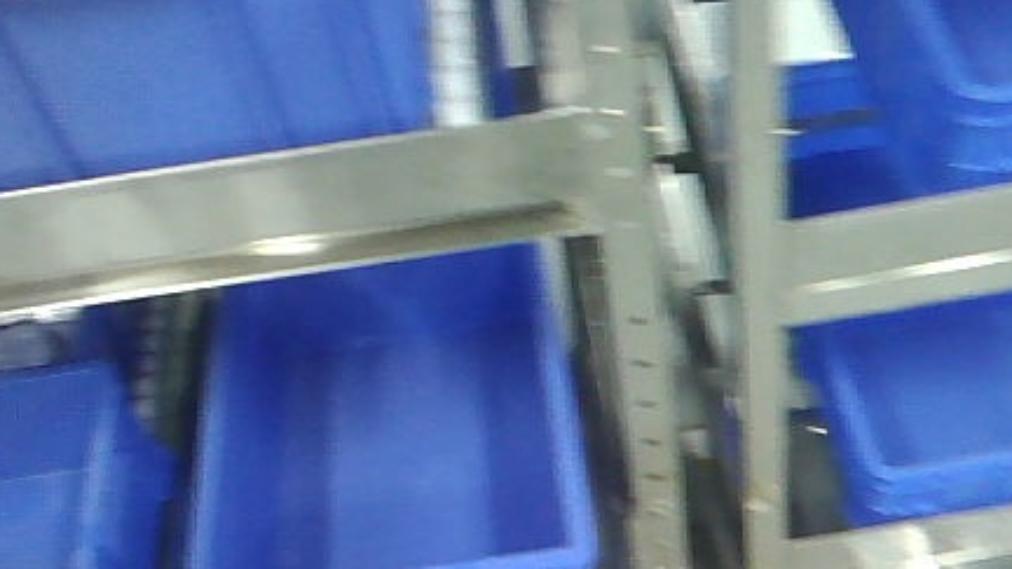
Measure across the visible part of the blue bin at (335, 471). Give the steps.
Actual span ~ 34.1 cm
Endpoints: (194, 493), (579, 434)
Span in pixels = sqrt((579 - 194)**2 + (493 - 434)**2) = 389 px
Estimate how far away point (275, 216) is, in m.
0.774
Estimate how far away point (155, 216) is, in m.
0.759
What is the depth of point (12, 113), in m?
0.701
